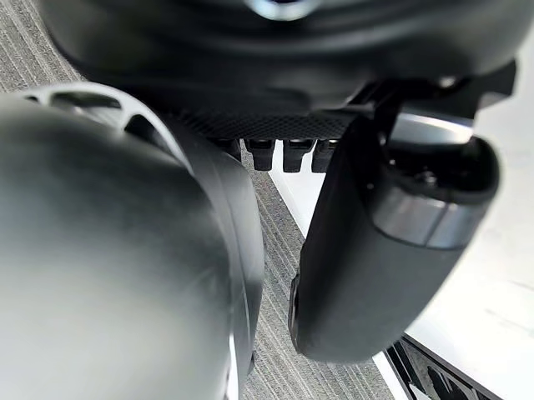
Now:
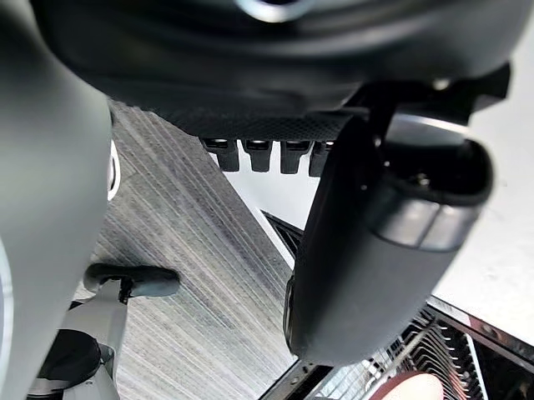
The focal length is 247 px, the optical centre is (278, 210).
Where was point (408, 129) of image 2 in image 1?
moved
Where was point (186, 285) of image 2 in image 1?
[259, 368]
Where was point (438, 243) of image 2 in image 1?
on the gripper
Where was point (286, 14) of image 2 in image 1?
moved
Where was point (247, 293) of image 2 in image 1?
[322, 388]
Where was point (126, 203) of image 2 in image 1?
hidden
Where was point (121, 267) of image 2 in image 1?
hidden
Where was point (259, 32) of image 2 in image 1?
on the gripper
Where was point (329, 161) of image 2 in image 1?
on the gripper
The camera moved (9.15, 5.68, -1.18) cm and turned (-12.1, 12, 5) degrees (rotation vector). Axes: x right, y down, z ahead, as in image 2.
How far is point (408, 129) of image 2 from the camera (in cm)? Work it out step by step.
Match in image 1: it moved, so can't triangulate
Depth by eye ≈ 4.6 cm
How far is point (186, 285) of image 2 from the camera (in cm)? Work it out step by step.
Match in image 1: (259, 368)
Lens distortion: small
Corrected for the turn = (259, 368) rotated by (12.1, -12, -5) degrees = (221, 309)
Disparity in x = 221 - 186 = 35 px
Pixels from centre = 221 - 278 = -57 px
Depth = (focal length · move right - pixels from centre · move ahead) / disparity = (247 · 9.15 - (-57) · (-1.18)) / 35 = (2260.05 - 67.26) / 35 = 2192.79 / 35 = 62.7 cm
